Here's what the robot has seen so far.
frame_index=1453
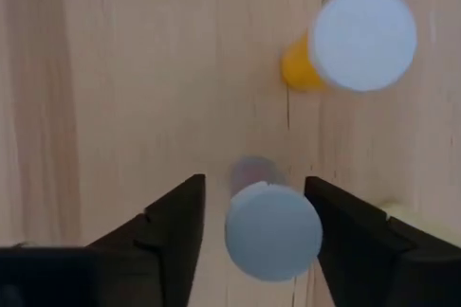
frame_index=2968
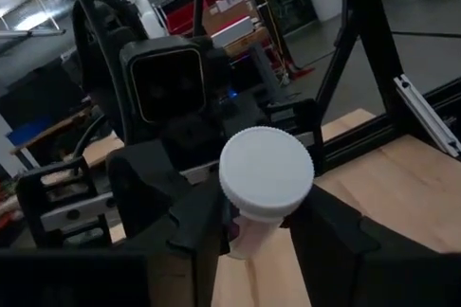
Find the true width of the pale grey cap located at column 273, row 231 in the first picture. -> 2.5 centimeters.
